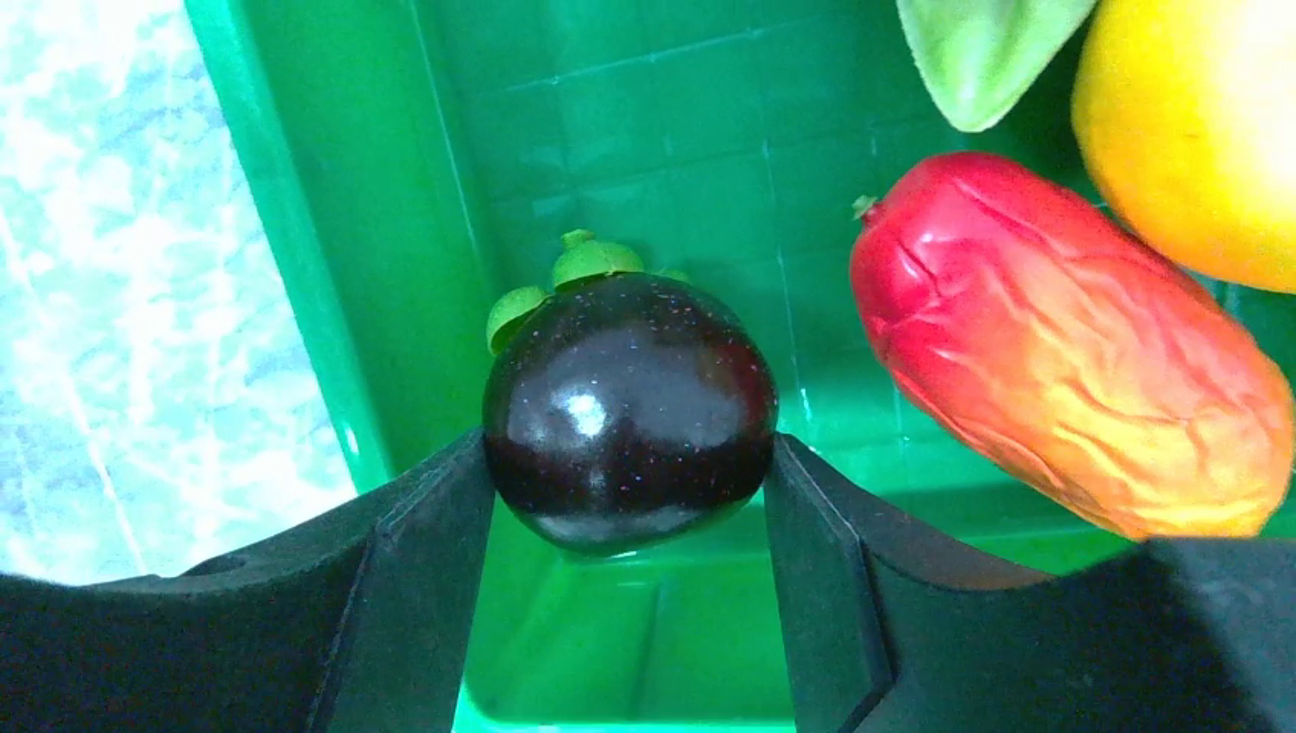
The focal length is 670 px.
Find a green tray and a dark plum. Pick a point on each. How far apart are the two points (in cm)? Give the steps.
Green tray: at (456, 129), depth ≈ 17.4 cm
Dark plum: at (631, 400), depth ≈ 12.5 cm
Offset in the image plane ≈ 8.4 cm
Depth offset = 17.4 - 12.5 = 4.9 cm
Distance = √(offset in the image plane² + depth offset²) = √(8.4² + 4.9²) = 9.7 cm
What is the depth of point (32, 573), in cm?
26.4
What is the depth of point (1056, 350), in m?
0.12
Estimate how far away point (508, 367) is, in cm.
13.3
